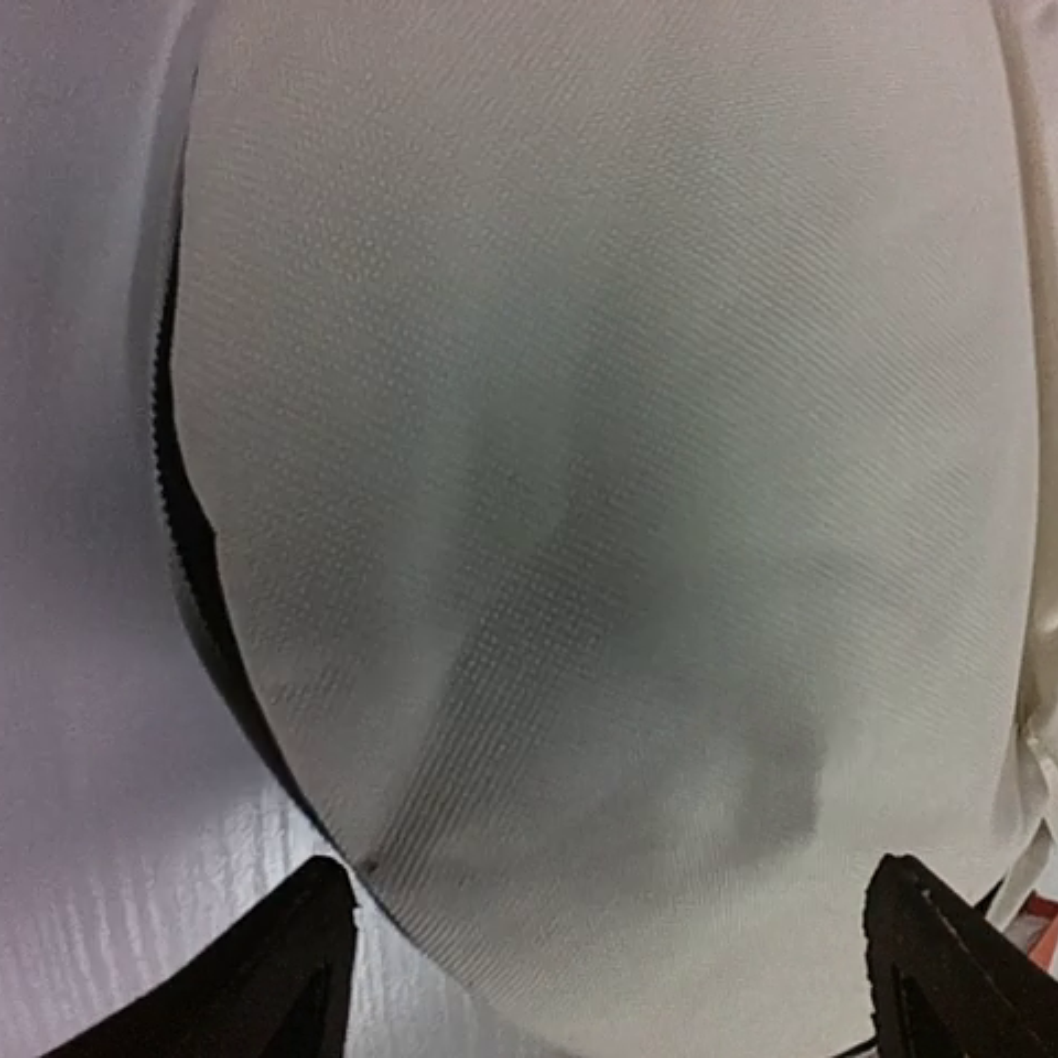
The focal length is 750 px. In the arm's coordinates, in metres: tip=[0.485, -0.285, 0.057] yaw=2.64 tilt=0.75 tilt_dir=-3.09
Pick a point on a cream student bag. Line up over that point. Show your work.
Cream student bag: pixel (640, 486)
Spot straight below the gripper: (621, 894)
Offset right in the picture: about 0.001 m
Offset up in the picture: about 0.055 m
Picture right, in the arm's axes = (cos(yaw), sin(yaw)) = (cos(2.64), sin(2.64)) = (-0.877, 0.481)
Picture up, in the arm's axes = (-sin(yaw), cos(yaw)) = (-0.481, -0.877)
Move = offset right * picture right + offset up * picture up = 0.001 * (-0.877, 0.481) + 0.055 * (-0.481, -0.877) = (-0.027, -0.048) m
Target = tip + move = (0.485, -0.285) + (-0.027, -0.048) = (0.458, -0.333) m
Distance to move = sqrt((-0.027)^2 + (-0.048)^2) = 0.055 m
Lined up to begin with (within 0.02 m)? 0.055 >= 0.02, so no
